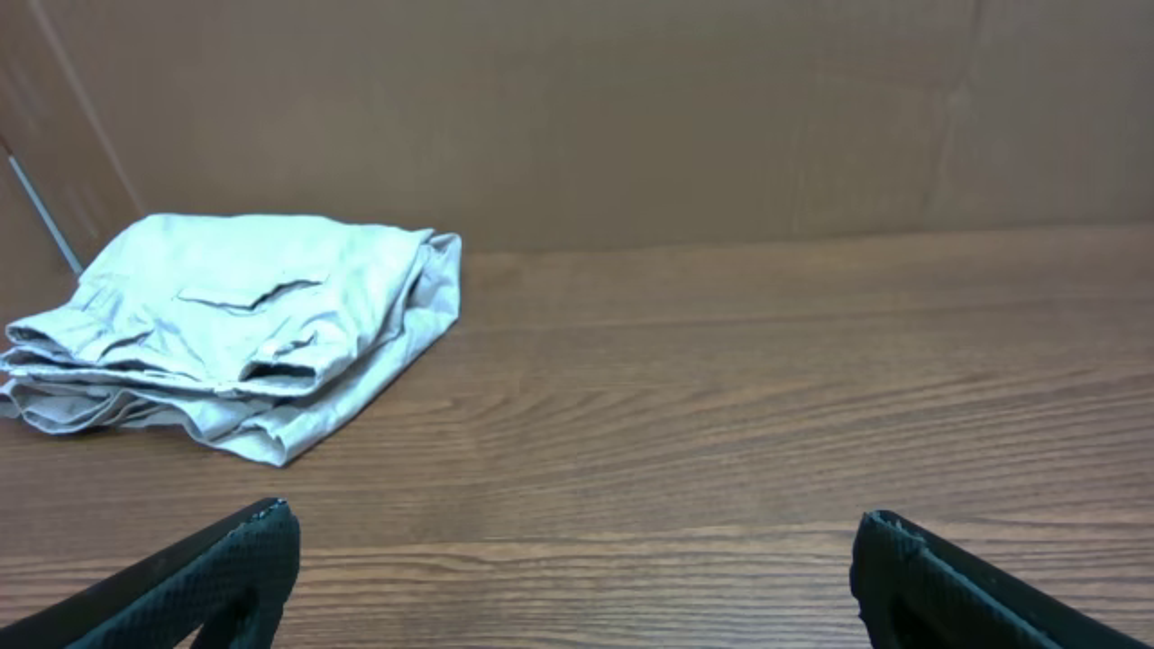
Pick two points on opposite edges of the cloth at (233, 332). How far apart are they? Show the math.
Actual span ≈ 24.5 cm
Edge pixels: (56, 309), (415, 356)
Span in the image = √((415 − 56)² + (356 − 309)²) = 362 px
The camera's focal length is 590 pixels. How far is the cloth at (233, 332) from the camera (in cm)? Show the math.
Depth = focal length × actual span ÷ span in the image = 590 × 24.5 ÷ 362 = 39.9 cm
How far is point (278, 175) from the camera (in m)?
0.568
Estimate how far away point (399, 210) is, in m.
0.592
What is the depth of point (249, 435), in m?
0.361
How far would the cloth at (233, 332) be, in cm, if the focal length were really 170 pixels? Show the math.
Depth = focal length × actual span ÷ span in the image = 170 × 24.5 ÷ 362 = 11.5 cm
